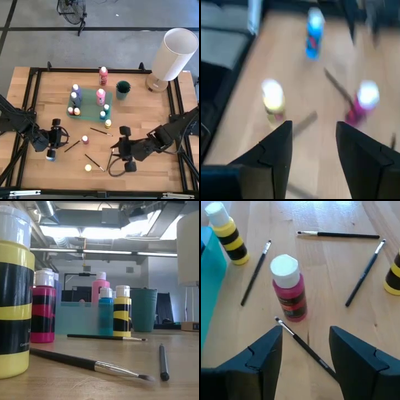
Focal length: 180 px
Distance from camera to the point at (265, 295) minus distance to the point at (353, 361): what is it?
Options: 5in | 8in
Answer: 8in
Estimate the real-world distance between the pink bottle seen at (288, 289) and the point at (239, 294).
Options: 3in | 5in
Answer: 5in
camera distance: the pink bottle seen at (288, 289) less than the point at (269, 268)?
Options: Yes | No
Answer: Yes
Camera distance of the point at (239, 294)?
Options: 11in | 22in
Answer: 11in
Tell me how far it is between the point at (352, 274) and the point at (265, 295).
Options: 25in | 15in | 9in | 5in
Answer: 5in
Could you work out the distance between the point at (324, 290) and the point at (318, 244)?
Options: 2in | 8in | 4in | 16in
Answer: 4in
What's the length of the vector from the point at (269, 268) to the point at (353, 361)?
Options: 4in | 6in | 2in | 10in
Answer: 10in
